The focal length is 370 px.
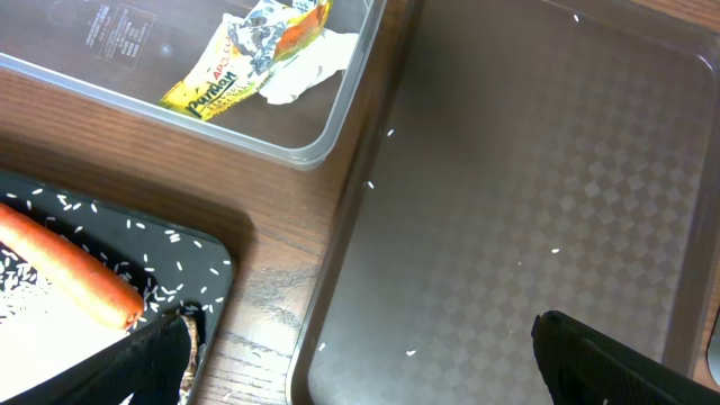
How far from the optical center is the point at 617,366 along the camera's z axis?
0.066 metres

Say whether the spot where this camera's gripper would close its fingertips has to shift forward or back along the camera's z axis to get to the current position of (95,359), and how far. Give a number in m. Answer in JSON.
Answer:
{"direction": "back", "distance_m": 0.028}

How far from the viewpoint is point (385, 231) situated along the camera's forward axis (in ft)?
0.943

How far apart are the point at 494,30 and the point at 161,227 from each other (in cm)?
31.2

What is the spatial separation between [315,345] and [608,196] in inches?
10.49

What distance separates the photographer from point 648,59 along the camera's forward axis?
1.028 ft

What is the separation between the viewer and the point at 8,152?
0.278m

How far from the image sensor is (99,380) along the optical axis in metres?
0.064

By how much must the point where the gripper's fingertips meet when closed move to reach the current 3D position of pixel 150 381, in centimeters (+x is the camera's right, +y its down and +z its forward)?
(-4.6, 0.6, -1.5)

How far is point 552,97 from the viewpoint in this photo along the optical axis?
12.03 inches

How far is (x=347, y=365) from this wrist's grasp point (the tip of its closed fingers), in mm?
203

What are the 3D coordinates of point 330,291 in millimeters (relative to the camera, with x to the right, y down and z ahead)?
(-25, 68, 281)

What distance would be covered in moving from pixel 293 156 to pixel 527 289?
8.42 inches

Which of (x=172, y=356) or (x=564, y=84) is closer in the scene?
(x=172, y=356)

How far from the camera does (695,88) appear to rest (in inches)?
12.32

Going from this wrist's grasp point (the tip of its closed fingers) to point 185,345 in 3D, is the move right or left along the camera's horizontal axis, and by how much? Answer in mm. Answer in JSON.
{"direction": "left", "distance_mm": 46}

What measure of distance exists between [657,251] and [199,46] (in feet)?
1.344

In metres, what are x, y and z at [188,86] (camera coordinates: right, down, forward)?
(-0.121, -0.081, 0.253)

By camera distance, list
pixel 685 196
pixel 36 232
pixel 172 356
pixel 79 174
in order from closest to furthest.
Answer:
1. pixel 172 356
2. pixel 36 232
3. pixel 79 174
4. pixel 685 196

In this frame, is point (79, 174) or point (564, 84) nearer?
point (79, 174)

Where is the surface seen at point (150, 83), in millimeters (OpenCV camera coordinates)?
(-169, -94, 287)

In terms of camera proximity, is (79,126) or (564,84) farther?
(564,84)

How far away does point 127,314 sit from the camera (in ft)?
0.782

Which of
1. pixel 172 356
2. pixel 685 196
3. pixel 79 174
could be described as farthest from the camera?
pixel 685 196

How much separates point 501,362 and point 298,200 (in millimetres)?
203

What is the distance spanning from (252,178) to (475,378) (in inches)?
9.19

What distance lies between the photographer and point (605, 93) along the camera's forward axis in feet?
1.013
